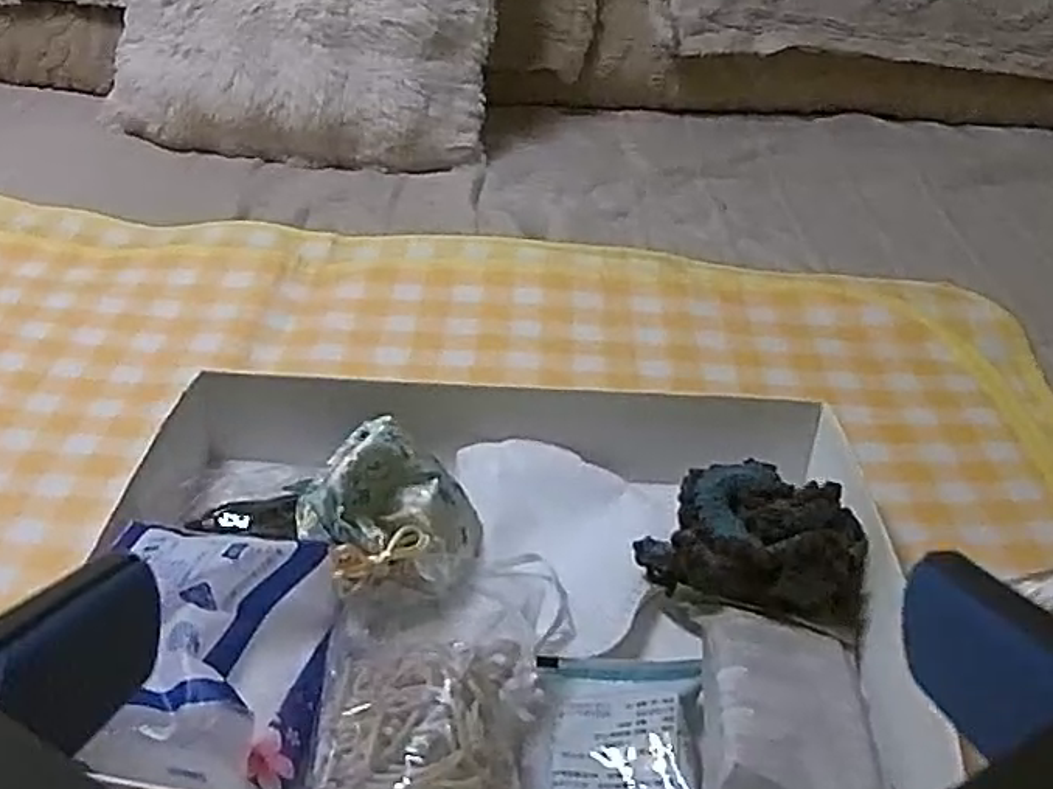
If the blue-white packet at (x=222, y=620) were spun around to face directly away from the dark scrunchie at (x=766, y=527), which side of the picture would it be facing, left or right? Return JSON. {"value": "left"}
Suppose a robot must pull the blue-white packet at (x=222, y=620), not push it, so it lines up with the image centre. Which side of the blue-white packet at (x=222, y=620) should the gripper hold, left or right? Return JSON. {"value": "right"}
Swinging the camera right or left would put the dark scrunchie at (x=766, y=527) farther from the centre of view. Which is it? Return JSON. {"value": "left"}
